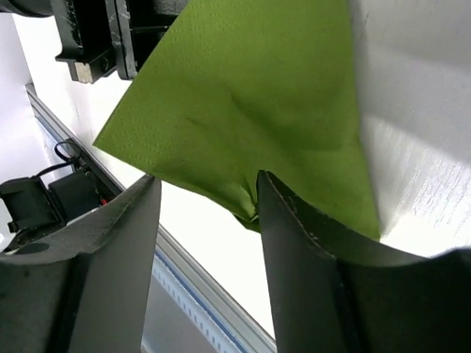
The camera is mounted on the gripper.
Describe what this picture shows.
A dark green piece of cloth lies on a white surface between two black gripper fingers, with other black equipment near the left edge.

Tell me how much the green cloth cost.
Can't tell from the photo.

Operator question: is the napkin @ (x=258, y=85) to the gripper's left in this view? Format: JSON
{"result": false}

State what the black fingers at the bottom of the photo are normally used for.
Gripping and picking up objects.

